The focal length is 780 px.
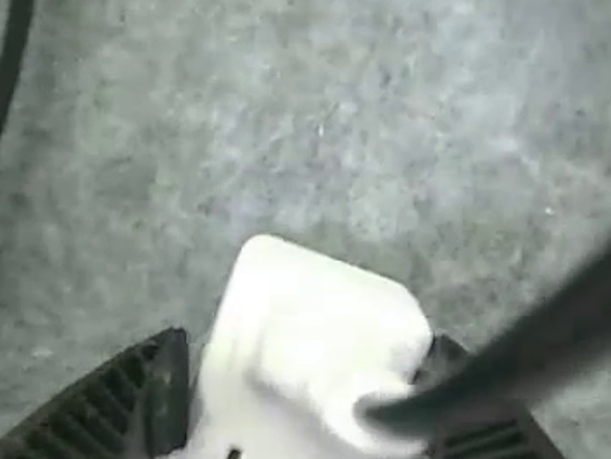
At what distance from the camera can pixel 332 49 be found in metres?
0.13

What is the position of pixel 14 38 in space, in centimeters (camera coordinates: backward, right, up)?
(-12.5, -4.8, 3.1)

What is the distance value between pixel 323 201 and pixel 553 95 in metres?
0.04

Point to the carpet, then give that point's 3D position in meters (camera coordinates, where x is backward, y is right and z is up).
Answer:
(209,78), at (-0.131, -0.016, 0.026)

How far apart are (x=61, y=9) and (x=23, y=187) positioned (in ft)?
0.10

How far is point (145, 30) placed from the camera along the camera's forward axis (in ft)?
0.42

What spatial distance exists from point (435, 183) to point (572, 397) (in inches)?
1.72

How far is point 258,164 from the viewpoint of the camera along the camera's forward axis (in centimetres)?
13.4

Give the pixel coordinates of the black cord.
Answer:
[604, 287]

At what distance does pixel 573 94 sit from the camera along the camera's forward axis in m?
0.13

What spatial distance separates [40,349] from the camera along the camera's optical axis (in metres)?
0.14

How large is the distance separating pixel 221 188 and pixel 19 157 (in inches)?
1.37

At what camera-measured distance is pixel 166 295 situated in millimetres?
136

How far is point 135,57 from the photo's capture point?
13.0 cm

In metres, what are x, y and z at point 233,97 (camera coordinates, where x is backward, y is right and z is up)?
(-0.132, -0.012, 0.022)

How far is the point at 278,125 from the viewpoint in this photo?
5.24 inches
